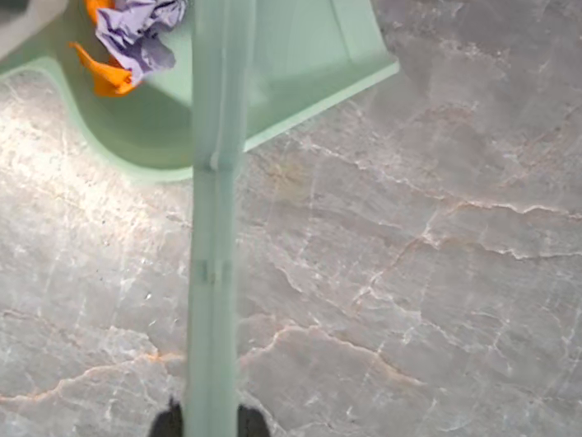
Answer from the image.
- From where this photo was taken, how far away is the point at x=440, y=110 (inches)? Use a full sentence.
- The z-distance from the camera to the point at x=440, y=110 is 9.8 in.
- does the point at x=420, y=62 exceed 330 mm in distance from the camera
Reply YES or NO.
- NO
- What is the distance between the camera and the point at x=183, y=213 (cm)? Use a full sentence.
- The estimated depth of the point at x=183, y=213 from the camera is 24.7 cm.
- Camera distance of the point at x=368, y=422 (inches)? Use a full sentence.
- From the viewpoint of this photo, the point at x=368, y=422 is 12.4 in away.
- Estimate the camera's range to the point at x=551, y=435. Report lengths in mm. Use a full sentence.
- The range from the camera to the point at x=551, y=435 is 338 mm.
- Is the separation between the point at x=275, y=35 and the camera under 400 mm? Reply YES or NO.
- YES
